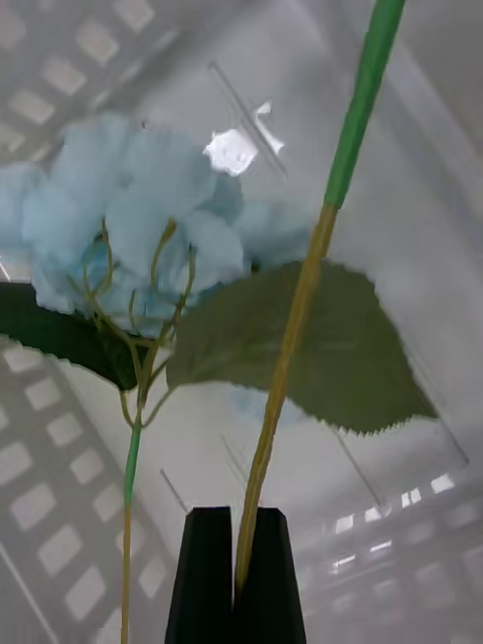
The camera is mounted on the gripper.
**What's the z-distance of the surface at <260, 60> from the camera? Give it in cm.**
Approximately 21.6 centimeters.

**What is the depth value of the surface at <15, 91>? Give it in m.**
Estimated at 0.200 meters.

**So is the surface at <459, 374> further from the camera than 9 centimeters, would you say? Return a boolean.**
true

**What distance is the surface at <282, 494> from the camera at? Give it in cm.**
It's 23.8 centimeters away.

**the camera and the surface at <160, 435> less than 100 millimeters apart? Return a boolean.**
false

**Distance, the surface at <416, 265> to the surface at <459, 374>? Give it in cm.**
Just about 6.2 centimeters.

